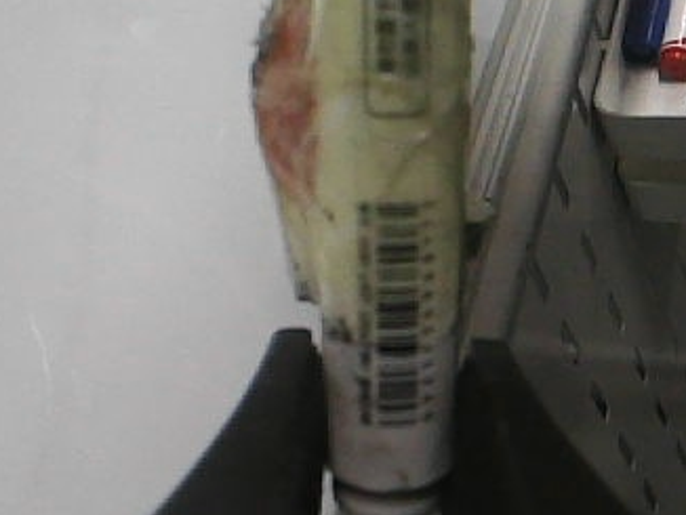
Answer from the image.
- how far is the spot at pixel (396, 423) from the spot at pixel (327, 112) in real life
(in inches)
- 1.2 inches
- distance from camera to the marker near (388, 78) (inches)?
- 3.0 inches
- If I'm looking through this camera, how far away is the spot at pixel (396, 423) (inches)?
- 3.6 inches
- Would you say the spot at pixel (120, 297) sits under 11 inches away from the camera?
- Yes
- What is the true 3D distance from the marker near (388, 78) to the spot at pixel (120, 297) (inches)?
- 4.6 inches
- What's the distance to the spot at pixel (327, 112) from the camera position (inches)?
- 3.1 inches
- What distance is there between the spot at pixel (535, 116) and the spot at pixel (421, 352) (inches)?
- 5.2 inches
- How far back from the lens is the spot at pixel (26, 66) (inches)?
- 7.5 inches
